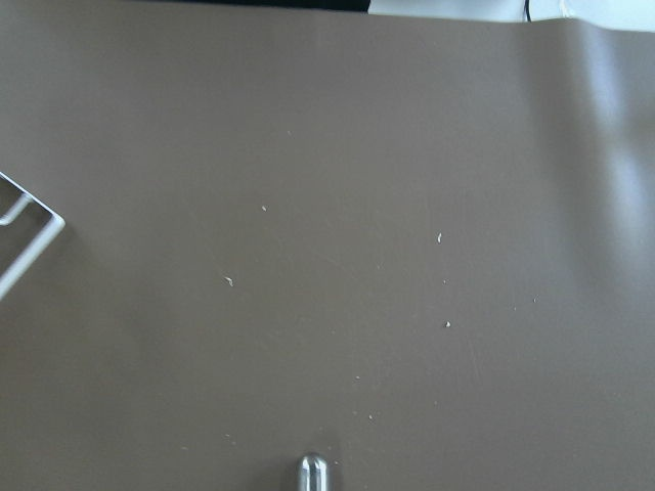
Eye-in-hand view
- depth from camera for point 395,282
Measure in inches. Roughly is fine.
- 17 inches
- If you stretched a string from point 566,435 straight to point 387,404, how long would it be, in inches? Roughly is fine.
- 7 inches
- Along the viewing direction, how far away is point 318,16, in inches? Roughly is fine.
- 19 inches
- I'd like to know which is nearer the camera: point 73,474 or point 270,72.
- Point 73,474
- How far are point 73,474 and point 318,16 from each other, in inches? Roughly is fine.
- 18 inches
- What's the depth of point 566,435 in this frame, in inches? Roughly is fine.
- 17 inches
